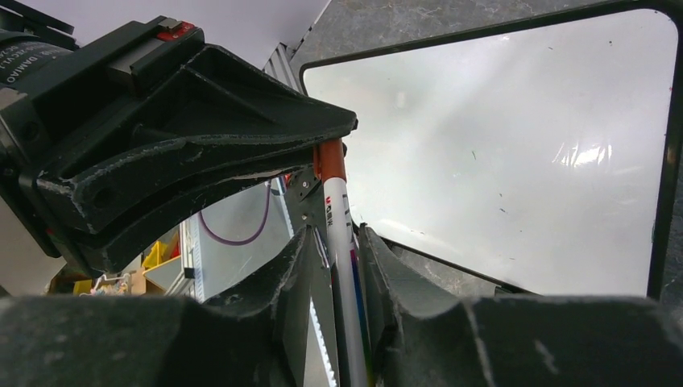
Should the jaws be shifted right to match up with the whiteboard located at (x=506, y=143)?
yes
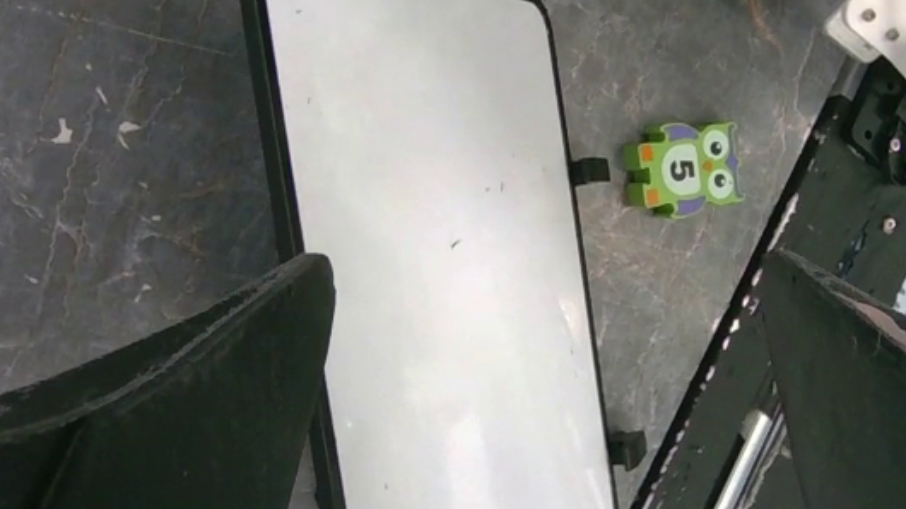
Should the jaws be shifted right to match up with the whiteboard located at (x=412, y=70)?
no
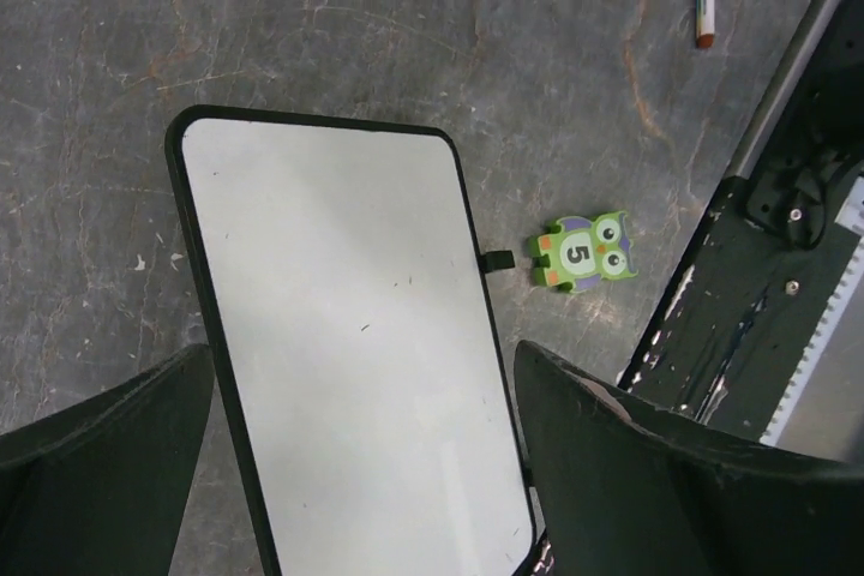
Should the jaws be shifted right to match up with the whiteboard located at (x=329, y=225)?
no
